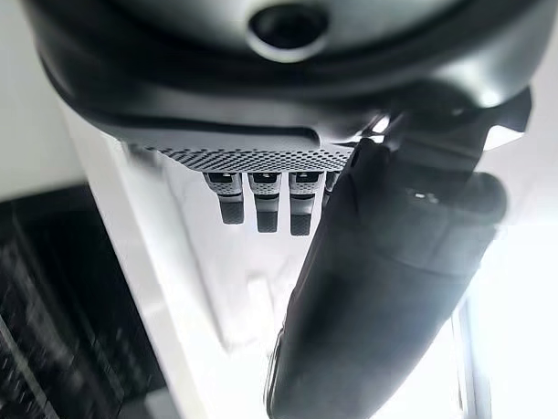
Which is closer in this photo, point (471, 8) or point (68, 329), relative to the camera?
point (471, 8)

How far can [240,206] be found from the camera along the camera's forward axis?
18.4cm

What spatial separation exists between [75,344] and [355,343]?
47.6 centimetres

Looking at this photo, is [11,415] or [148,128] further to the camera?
[11,415]

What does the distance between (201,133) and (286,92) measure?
24 mm

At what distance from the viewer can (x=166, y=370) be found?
0.391 meters

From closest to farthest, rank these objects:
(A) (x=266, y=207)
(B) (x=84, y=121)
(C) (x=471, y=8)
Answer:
(C) (x=471, y=8), (A) (x=266, y=207), (B) (x=84, y=121)

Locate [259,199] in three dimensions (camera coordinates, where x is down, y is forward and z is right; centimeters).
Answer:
(-0.6, 17.8, -1.2)

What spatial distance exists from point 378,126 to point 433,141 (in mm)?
11

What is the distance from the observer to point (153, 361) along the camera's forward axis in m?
0.412

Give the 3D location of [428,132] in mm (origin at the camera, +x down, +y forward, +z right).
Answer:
(-13, 48, 26)

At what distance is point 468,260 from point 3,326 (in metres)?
0.529

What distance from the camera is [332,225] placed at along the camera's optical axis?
0.055 metres

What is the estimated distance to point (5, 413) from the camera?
1.204 feet

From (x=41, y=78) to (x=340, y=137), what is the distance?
0.444 m

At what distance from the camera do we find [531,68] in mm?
48

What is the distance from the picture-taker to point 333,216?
5.5cm

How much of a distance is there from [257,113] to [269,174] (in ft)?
0.246

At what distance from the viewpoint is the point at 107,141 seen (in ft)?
1.151

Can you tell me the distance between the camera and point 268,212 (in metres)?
0.190

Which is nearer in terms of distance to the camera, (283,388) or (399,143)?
(399,143)

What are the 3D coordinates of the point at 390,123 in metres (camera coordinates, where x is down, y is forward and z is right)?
(-0.016, 0.053, 0.021)

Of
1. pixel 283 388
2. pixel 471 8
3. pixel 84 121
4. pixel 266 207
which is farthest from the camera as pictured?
pixel 84 121
